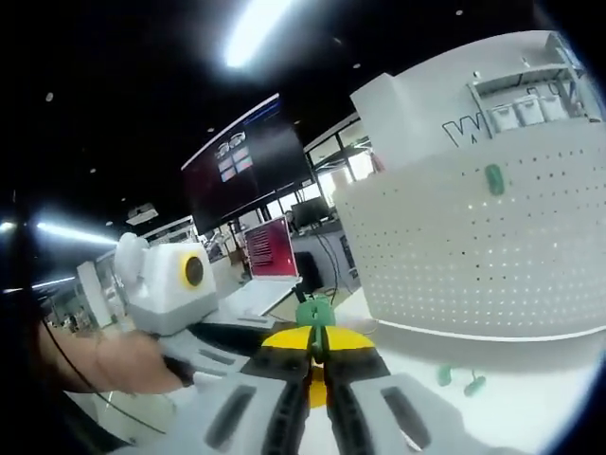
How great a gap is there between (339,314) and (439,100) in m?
2.799

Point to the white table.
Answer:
(530, 408)

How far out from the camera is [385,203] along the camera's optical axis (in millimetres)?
364

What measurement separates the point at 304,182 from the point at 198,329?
54.2cm

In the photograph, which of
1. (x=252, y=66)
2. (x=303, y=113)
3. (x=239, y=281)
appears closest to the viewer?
(x=252, y=66)

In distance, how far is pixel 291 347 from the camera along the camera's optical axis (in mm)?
78

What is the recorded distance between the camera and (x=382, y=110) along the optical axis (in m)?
2.352

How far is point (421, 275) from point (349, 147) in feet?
13.167

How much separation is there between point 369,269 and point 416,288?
0.406ft

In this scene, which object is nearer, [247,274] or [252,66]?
[252,66]

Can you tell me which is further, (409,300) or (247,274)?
(247,274)

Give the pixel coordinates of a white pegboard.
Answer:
[473,246]

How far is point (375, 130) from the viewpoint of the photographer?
255.6cm

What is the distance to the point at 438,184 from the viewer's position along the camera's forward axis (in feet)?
0.887

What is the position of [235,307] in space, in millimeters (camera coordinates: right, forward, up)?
(-308, 688, -286)

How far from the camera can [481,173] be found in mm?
208

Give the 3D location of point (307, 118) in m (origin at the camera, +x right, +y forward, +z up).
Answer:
(-0.148, 3.176, 2.059)

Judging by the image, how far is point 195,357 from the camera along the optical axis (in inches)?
3.61

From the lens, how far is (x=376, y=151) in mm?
2680
